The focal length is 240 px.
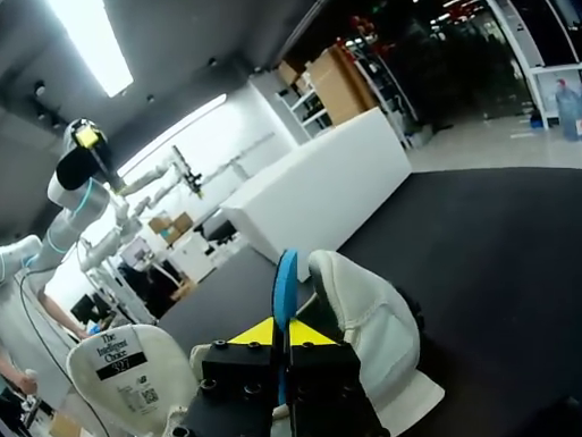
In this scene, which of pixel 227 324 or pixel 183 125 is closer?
pixel 227 324

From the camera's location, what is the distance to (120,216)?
1202 mm

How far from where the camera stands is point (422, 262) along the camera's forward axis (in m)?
0.23

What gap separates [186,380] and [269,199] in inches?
9.50

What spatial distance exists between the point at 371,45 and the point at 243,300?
11.505 feet

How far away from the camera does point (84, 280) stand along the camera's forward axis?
3.31 meters

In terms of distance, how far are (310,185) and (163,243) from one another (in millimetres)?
4299

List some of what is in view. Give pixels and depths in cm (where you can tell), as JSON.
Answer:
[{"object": "white tongue", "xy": [135, 380], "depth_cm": 9.7}, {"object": "thin blue strip", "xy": [284, 290]}]

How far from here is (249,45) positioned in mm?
4018

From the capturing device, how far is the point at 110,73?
1385 mm

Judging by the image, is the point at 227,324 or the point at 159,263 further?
the point at 159,263

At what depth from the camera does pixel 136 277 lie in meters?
3.42

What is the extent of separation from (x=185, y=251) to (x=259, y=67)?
405.5 centimetres

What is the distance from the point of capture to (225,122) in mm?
4442

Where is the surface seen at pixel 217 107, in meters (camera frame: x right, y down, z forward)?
(-1.474, -2.286, 4.374)

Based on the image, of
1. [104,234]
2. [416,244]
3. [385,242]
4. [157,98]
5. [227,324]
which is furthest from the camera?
[157,98]

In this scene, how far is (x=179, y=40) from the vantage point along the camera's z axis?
2758 millimetres

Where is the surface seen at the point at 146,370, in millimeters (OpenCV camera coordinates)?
(-86, 90, 103)
